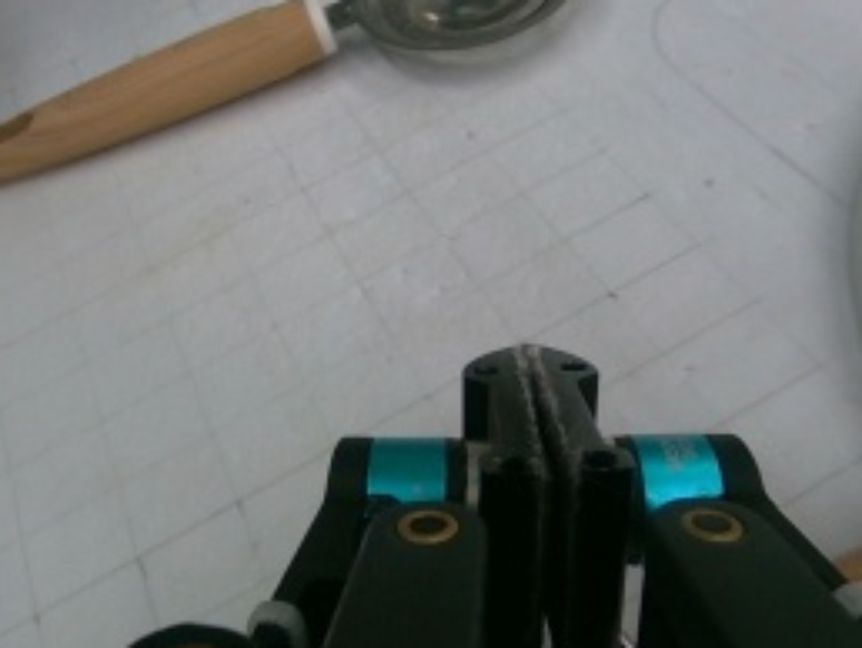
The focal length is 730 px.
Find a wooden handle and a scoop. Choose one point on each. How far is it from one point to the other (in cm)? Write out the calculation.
Wooden handle: pixel (258, 48), depth ≈ 21.2 cm
Scoop: pixel (425, 18), depth ≈ 21.4 cm
Offset in the image plane ≈ 5.0 cm
Depth offset = 21.4 - 21.2 = 0.2 cm
Total distance = √(offset in the image plane² + depth offset²) = √(5.0² + 0.2²) = 5.0 cm
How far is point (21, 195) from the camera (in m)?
0.227
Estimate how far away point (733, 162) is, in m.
0.176
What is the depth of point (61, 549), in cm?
16.0
